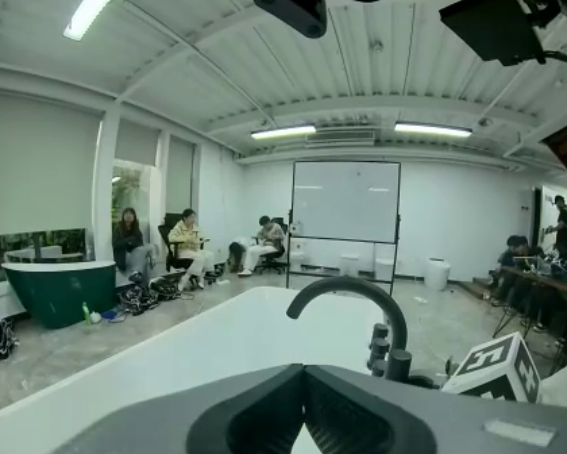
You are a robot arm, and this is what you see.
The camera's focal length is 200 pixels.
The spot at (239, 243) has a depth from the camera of 3.90m.
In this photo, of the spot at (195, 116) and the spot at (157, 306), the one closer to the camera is the spot at (157, 306).
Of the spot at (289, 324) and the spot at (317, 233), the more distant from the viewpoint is the spot at (317, 233).
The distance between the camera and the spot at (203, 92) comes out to 2.73m.
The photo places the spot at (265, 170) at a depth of 4.80m.
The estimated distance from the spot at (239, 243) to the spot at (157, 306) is 2.01m.
